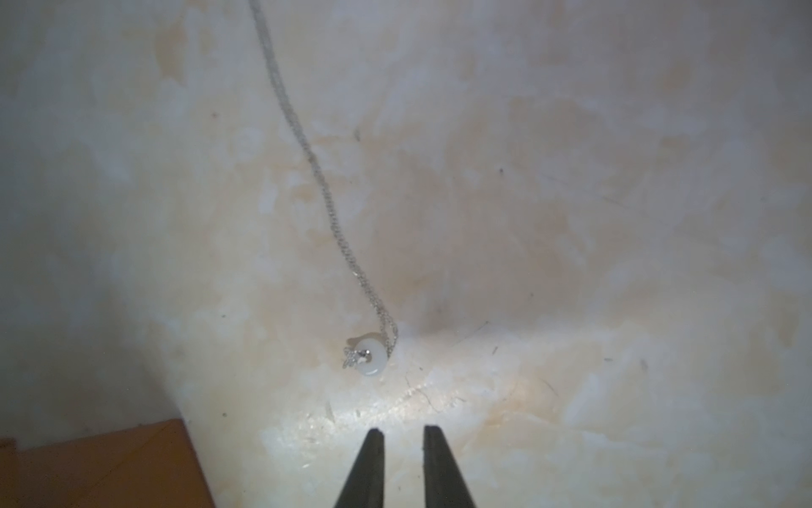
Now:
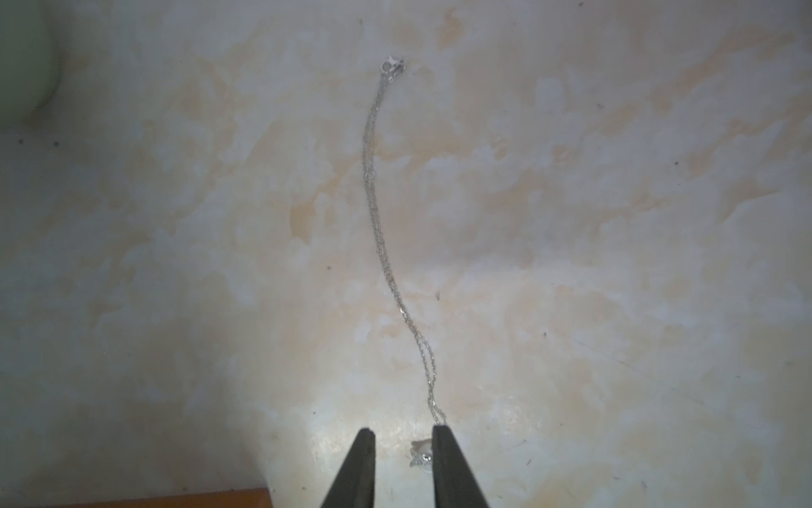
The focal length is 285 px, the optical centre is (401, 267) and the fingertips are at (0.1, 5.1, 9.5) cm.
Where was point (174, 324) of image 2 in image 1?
[38, 218]
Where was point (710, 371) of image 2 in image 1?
[722, 197]
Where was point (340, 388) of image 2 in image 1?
[250, 279]
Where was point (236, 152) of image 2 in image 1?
out of view
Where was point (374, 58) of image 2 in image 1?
out of view
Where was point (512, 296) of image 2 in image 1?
[454, 125]
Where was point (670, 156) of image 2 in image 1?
out of view
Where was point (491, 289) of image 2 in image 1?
[425, 117]
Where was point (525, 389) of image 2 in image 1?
[481, 252]
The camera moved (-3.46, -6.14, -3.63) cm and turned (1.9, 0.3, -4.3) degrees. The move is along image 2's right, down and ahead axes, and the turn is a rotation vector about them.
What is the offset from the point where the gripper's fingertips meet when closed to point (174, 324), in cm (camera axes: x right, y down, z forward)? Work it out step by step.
Match in image 1: (38, 218)
Lens distortion: small
Without the rotation = (38, 218) rotated by (-1.9, -0.3, 4.3) degrees = (41, 200)
Shift in x = 41 - 174 = -133 px
Pixels from centre = 41 - 401 = -360 px
Depth = (focal length × move right - pixels from centre × move ahead) / shift = (285 × (-3.46) - (-360) × (-3.63)) / (-133) = (-986.1 - 1306.8) / (-133) = -2292.9 / (-133) = 17.2 cm
Right of the camera ≈ -13.8 cm
Down from the camera ≈ 3.2 cm
From the fingertips = (right, down, depth) - fingertips = (-13.8, 3.2, 17.2) - (0.1, 5.1, 9.5) = (-13.9, -1.9, 7.7) cm
Between the fingers? no
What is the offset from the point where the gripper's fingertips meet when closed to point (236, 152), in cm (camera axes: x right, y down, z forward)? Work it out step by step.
Match in image 1: out of view, so can't triangulate
Depth by eye ≈ 15.3 cm
Right of the camera ≈ -8.9 cm
Down from the camera ≈ -5.8 cm
From the fingertips = (right, down, depth) - fingertips = (-8.9, -5.8, 15.3) - (0.1, 5.1, 9.5) = (-9.0, -10.9, 5.8) cm
Between the fingers? no
